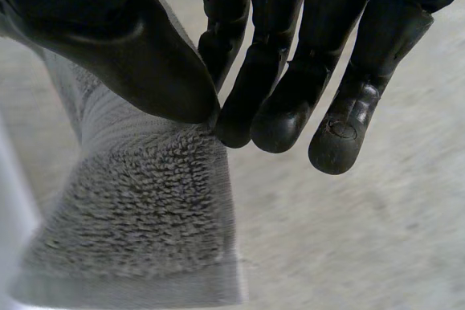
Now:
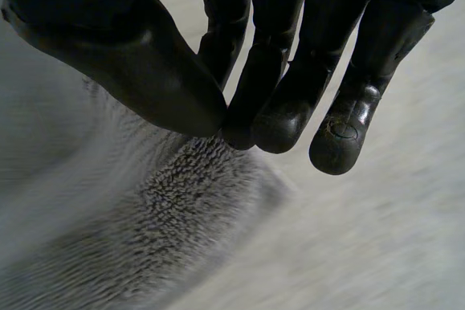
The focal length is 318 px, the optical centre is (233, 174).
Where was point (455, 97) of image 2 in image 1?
out of view
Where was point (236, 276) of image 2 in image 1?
[394, 291]
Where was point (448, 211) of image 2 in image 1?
out of view
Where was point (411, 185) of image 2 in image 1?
out of view
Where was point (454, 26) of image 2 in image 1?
out of view
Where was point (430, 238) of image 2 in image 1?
out of view
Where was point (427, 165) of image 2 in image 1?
out of view
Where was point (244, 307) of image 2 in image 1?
out of view
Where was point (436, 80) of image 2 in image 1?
out of view
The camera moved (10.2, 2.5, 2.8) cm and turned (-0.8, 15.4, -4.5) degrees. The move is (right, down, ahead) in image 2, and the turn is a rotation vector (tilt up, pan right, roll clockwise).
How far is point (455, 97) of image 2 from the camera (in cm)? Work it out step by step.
In image 1: out of view, so can't triangulate
Estimated depth: about 74.9 cm
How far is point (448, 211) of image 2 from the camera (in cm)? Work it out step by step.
In image 1: out of view, so can't triangulate
Estimated depth: about 69.4 cm
